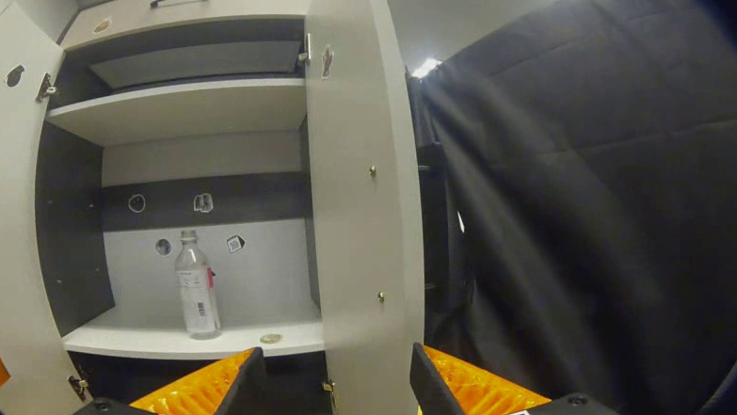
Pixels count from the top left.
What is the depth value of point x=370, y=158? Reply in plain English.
Somewhere near 22.0 cm.
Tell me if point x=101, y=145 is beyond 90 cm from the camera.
no
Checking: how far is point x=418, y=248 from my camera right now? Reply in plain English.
It's roughly 18.1 cm from the lens.
